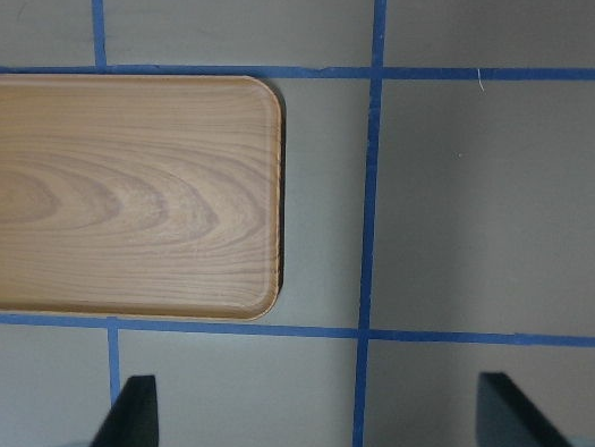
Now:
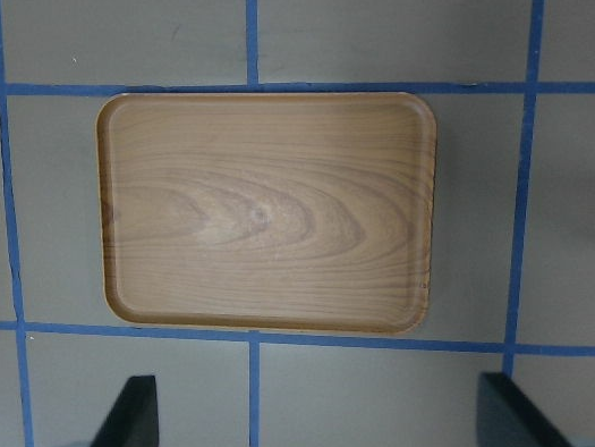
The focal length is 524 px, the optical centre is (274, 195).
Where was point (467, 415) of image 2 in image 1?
[324, 400]
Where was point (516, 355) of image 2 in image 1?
[370, 341]
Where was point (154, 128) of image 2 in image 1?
[2, 110]
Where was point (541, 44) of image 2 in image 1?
[384, 30]
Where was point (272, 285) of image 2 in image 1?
[128, 271]
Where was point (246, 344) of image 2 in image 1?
[105, 330]
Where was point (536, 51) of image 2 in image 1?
[380, 36]
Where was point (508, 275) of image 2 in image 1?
[359, 260]
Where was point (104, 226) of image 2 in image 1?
out of view
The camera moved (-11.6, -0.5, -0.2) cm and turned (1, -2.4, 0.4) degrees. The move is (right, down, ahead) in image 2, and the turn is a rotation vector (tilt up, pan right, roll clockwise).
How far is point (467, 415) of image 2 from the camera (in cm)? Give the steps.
In image 1: (324, 400)
Lens distortion: small
Without the rotation = (324, 400) rotated by (-1, 2.4, -0.4) degrees = (348, 411)
Shift in x = 348 - 467 = -119 px
Pixels from centre = 348 - 274 = 74 px
Depth = (focal length × move right - pixels from centre × move ahead) / shift = (524 × (-11.6) - 74 × (-0.2)) / (-119) = (-6078.4 - (-14.8)) / (-119) = -6063.6 / (-119) = 51.0 cm
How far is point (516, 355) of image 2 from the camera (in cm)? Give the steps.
In image 1: (370, 341)
Lens distortion: small
Without the rotation = (370, 341) rotated by (-1, 2.4, -0.4) degrees = (394, 351)
Shift in x = 394 - 516 = -122 px
Pixels from centre = 394 - 274 = 120 px
Depth = (focal length × move right - pixels from centre × move ahead) / shift = (524 × (-11.6) - 120 × (-0.2)) / (-122) = (-6078.4 - (-24)) / (-122) = -6054.4 / (-122) = 49.6 cm
